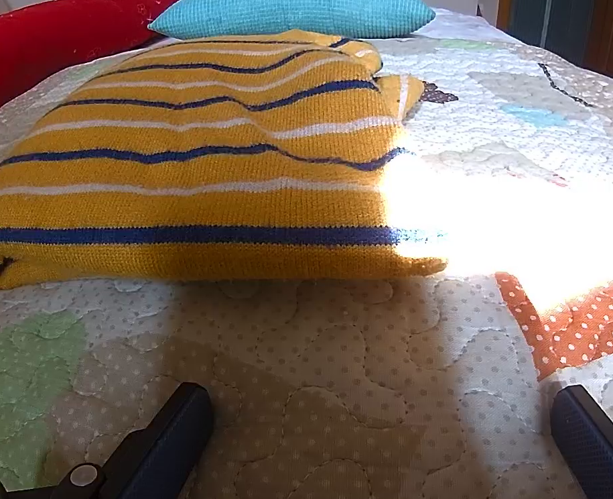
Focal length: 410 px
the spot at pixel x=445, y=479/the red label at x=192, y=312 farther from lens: red label not visible
mustard-yellow knitted sweater pixel: x=189, y=182
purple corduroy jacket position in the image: no purple corduroy jacket in this image
